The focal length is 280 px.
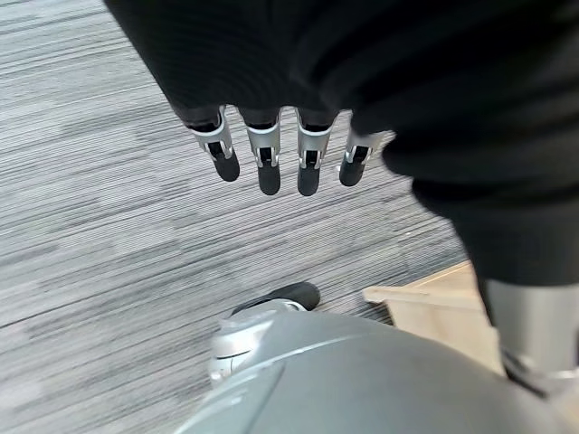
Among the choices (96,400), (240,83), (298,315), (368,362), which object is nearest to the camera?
(240,83)

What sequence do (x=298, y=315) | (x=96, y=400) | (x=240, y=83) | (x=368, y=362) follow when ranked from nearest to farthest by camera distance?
(x=240, y=83) < (x=368, y=362) < (x=298, y=315) < (x=96, y=400)

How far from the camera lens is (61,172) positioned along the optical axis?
1.709 ft

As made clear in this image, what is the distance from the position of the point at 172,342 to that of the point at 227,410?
0.469m

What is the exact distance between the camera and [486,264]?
0.068 metres

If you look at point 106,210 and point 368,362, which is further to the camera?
point 106,210

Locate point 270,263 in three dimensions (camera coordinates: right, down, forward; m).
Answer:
(-0.050, 0.060, 0.567)

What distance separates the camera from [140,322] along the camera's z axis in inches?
20.22

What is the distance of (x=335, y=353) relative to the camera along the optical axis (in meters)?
0.120

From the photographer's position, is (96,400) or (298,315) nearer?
(298,315)

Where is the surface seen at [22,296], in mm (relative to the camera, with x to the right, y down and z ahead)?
(-471, 108, 487)

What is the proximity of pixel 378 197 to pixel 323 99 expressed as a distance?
0.588 m

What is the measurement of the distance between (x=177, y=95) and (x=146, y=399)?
579 mm

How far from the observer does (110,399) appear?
490 millimetres

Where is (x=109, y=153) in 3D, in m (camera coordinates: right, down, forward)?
(-0.354, -0.152, 0.540)

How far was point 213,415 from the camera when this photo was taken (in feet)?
0.374

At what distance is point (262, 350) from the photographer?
0.156 m

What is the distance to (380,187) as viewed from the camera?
633 millimetres

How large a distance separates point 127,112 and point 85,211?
205mm

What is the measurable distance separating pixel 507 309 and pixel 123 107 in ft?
2.208

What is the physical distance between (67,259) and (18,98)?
317 mm

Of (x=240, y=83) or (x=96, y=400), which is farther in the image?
(x=96, y=400)

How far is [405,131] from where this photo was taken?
6.1 cm
